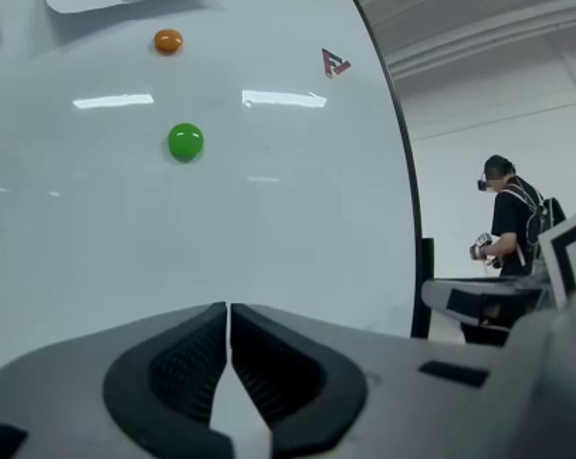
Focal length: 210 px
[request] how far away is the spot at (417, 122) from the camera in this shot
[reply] 2138 mm
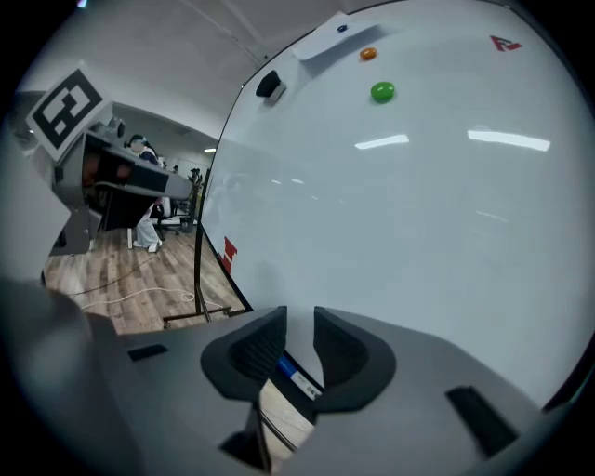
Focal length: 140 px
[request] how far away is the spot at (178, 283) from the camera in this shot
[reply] 1214 mm
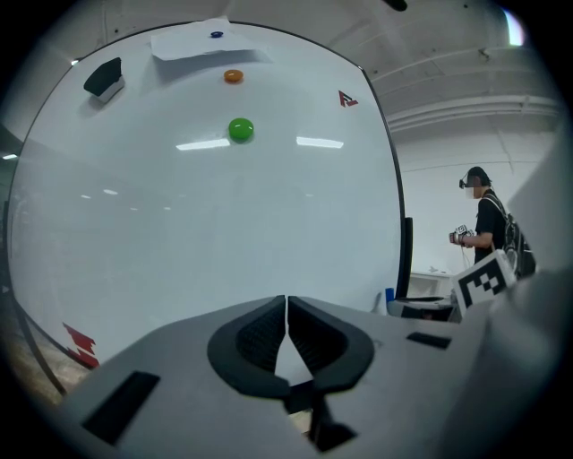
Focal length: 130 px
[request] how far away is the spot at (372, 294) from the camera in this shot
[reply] 213 mm
